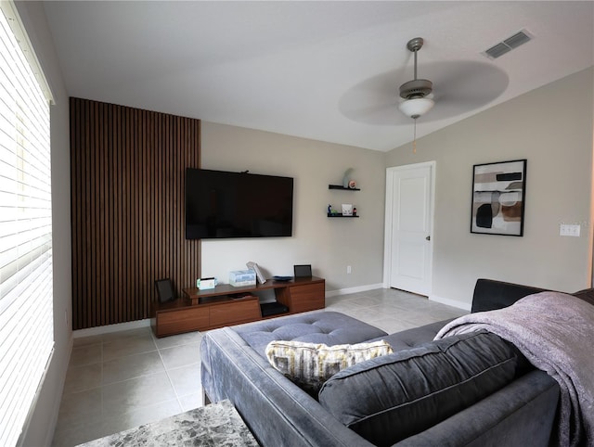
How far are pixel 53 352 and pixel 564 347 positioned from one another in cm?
250

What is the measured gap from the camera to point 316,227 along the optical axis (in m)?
4.48

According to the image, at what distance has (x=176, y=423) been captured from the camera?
0.98m

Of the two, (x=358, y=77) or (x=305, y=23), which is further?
(x=358, y=77)

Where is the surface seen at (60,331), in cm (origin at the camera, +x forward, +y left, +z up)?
(220, 166, -76)

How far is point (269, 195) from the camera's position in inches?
154

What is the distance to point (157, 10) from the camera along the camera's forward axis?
192 centimetres

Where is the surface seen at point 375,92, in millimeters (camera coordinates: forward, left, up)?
(3258, -817, 1368)

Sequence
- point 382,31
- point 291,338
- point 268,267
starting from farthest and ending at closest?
point 268,267
point 382,31
point 291,338

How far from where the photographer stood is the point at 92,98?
2945 mm

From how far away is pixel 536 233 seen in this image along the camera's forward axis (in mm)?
3490

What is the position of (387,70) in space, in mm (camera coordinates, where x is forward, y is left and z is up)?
(2885, -835, 1417)

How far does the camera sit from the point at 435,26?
237 cm

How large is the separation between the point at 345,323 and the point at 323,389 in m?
1.35

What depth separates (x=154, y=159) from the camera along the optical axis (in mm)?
3309

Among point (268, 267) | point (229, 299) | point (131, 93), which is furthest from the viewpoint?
point (268, 267)

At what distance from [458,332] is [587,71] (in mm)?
3443

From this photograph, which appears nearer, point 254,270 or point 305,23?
point 305,23

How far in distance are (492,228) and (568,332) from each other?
3.02 meters

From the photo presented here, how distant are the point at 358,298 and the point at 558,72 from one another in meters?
3.44

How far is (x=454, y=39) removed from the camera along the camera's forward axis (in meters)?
2.53

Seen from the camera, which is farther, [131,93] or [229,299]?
[229,299]

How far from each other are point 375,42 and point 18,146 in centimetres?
241
